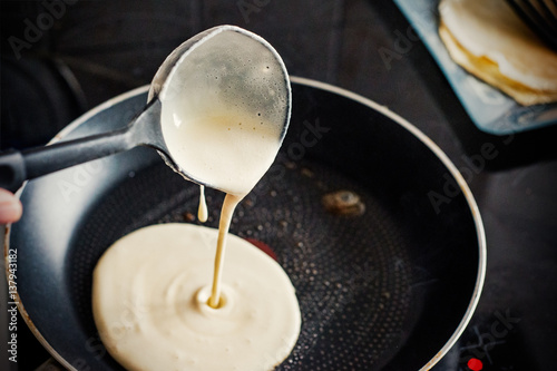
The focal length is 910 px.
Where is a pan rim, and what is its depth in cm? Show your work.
Pixel: (358, 99)
Endpoints: (17, 196), (478, 210)
Size in the image = √((478 − 17)² + (210 − 196)²) = 461 px
Physical size ≈ 25.2 cm
Depth = focal length × physical size ÷ size in the image = 910 × 25.2 ÷ 461 = 49.7 cm
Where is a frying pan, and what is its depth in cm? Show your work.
Pixel: (322, 245)
Endpoints: (8, 228), (482, 238)
Size in the image = √((482 − 8)² + (238 − 228)²) = 474 px
Physical size ≈ 26.0 cm
Depth = focal length × physical size ÷ size in the image = 910 × 26.0 ÷ 474 = 49.9 cm
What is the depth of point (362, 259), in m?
0.50
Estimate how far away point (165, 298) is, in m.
0.47
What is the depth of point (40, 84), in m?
0.56
